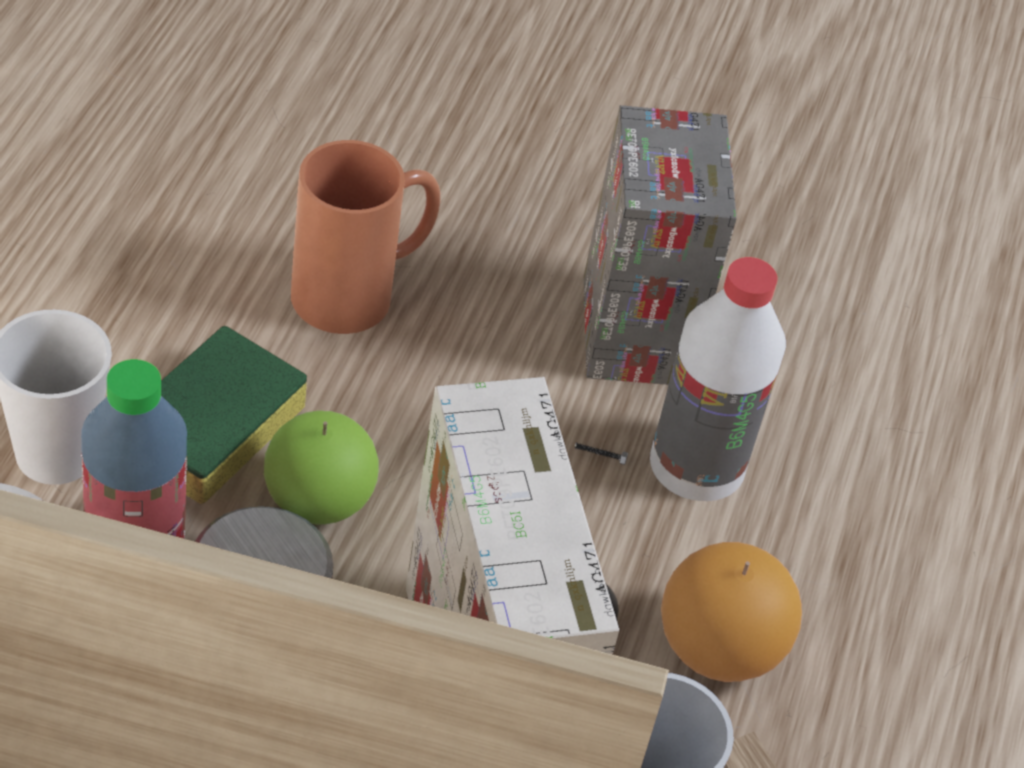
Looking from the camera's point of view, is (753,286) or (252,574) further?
(753,286)

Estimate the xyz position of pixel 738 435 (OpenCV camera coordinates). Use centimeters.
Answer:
(14.1, 3.2, 139.1)

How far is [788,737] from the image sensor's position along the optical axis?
4.351 ft

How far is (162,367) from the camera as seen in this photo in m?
1.455

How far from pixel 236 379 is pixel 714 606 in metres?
0.342

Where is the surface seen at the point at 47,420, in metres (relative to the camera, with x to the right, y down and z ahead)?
(-0.275, 0.022, 1.324)

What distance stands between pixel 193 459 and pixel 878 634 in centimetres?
43.6

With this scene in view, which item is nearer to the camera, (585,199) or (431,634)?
(431,634)

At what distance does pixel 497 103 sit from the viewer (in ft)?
5.459

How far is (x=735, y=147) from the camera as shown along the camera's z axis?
5.460 ft

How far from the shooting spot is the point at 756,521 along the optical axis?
4.696ft

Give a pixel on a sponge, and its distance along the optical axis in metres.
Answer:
(230,406), 1.400 metres

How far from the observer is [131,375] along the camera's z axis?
124.3 centimetres

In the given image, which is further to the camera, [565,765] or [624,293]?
[624,293]

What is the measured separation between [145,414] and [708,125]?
16.58 inches

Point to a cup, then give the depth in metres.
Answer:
[51,368], 1.378 metres

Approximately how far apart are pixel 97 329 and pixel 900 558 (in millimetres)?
524

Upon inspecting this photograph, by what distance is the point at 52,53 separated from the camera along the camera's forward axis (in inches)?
64.58

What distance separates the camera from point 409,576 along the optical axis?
1347 mm
